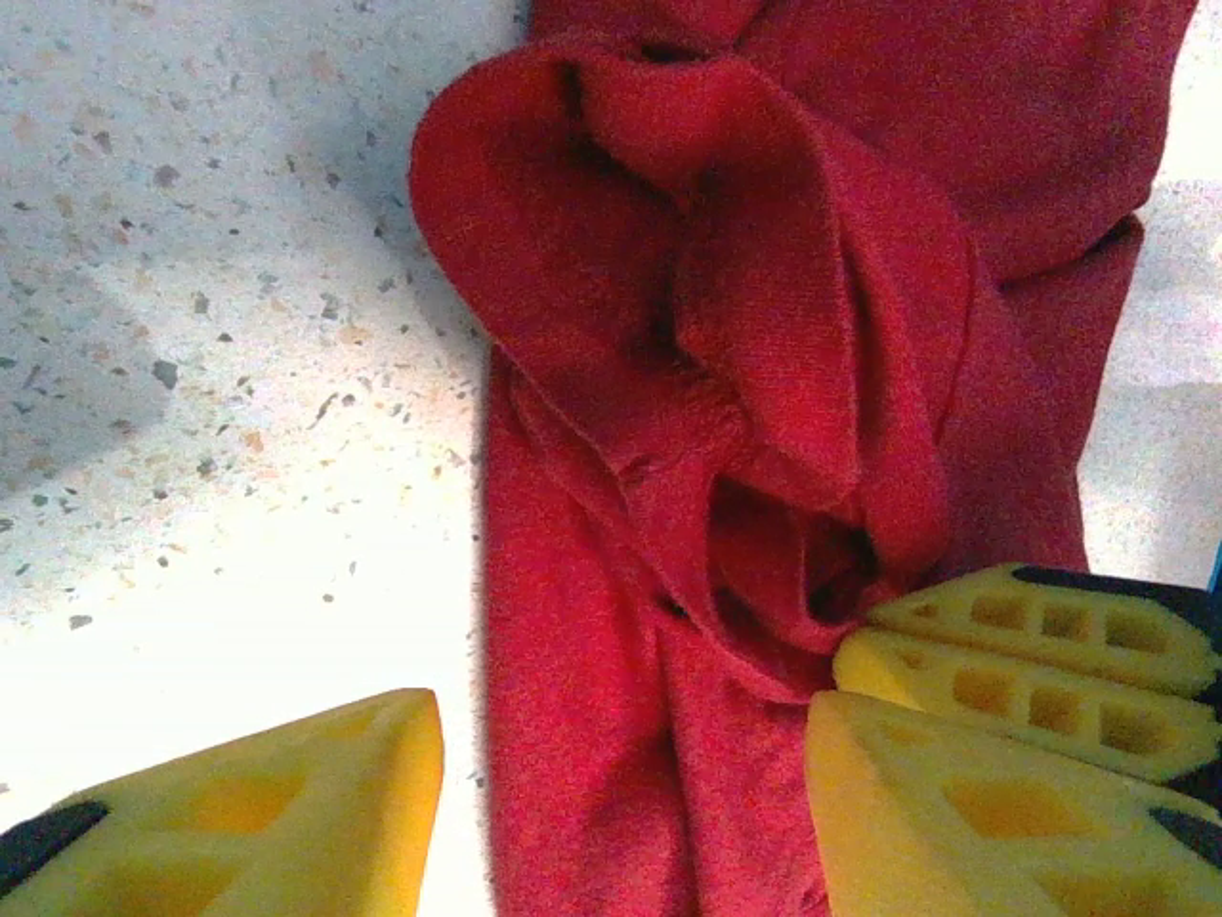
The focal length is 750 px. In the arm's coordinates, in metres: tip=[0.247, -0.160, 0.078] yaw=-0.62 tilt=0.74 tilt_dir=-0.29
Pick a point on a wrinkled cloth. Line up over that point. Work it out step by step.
Wrinkled cloth: pixel (791, 258)
Spot straight below the gripper: (397, 570)
Error right in the image ≈ 0.037 m
Error up in the image ≈ 0.057 m
Image right, in the arm's axes = (cos(yaw), sin(yaw)) = (cos(-0.62), sin(-0.62)) = (0.814, -0.581)
Image up, in the arm's axes = (-sin(yaw), cos(yaw)) = (0.581, 0.814)
Move = error right × image right + error up × image up = 0.037 × (0.814, -0.581) + 0.057 × (0.581, 0.814) = (0.063, 0.025) m
Target = tip + move = (0.247, -0.160) + (0.063, 0.025) = (0.310, -0.135) m
Distance to move = √(0.063² + 0.025²) = 0.068 m
Lined up before the move (within 0.02 m)? 0.068 ≥ 0.02, so no
